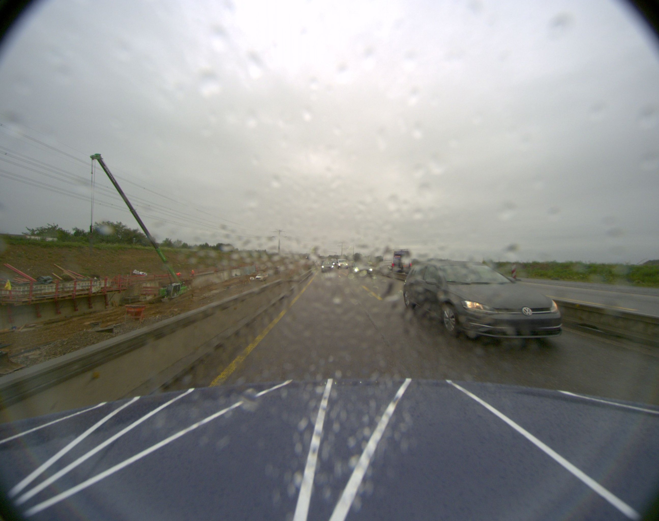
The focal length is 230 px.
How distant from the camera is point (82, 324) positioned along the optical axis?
73.5 ft

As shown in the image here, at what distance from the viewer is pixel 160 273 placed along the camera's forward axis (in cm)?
4617

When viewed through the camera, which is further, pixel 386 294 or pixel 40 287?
pixel 40 287

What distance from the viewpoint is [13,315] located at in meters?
22.8

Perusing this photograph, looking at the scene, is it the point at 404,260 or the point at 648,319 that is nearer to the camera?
the point at 648,319

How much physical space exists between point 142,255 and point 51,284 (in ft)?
71.0

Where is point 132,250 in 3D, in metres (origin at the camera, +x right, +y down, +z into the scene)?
(-40.75, -2.55, 47.55)

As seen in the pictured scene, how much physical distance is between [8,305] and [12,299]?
76cm

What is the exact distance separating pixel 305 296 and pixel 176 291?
30.8 metres

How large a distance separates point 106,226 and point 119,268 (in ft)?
100

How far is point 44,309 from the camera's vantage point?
992 inches

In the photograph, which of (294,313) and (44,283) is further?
(44,283)

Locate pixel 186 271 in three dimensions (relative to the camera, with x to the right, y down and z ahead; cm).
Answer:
(-3374, 205, 5406)

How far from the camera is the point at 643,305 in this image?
7.66 metres

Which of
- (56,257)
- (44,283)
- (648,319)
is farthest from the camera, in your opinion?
(56,257)

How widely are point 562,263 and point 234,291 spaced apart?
44.8 meters

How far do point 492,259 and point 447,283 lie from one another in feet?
105

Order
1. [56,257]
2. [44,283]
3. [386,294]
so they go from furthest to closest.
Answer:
[56,257] > [44,283] > [386,294]

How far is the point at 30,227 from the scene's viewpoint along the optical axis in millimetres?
56683

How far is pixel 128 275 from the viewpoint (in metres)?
32.9

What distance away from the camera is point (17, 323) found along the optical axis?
23.1 meters

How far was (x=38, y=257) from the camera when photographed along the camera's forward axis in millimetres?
31241

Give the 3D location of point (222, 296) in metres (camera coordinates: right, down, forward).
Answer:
(-17.08, 5.33, 36.58)
